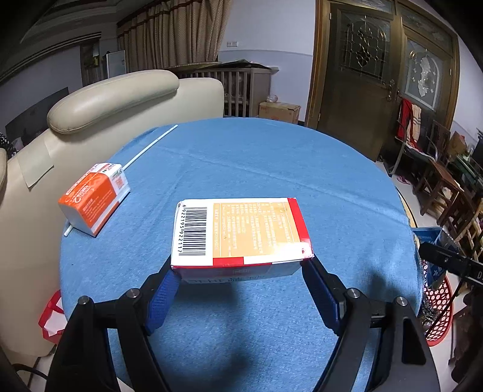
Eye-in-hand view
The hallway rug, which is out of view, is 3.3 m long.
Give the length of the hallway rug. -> The hallway rug is 3.3 m long.
Compare the white straw near (148, 147) with the barcode near (194, 231): which one is closer to the camera? -> barcode
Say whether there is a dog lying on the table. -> No, there is no dog lying on the table.
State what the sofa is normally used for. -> A sofa is normally used for sitting or lounging on.
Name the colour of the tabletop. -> The tabletop is blue.
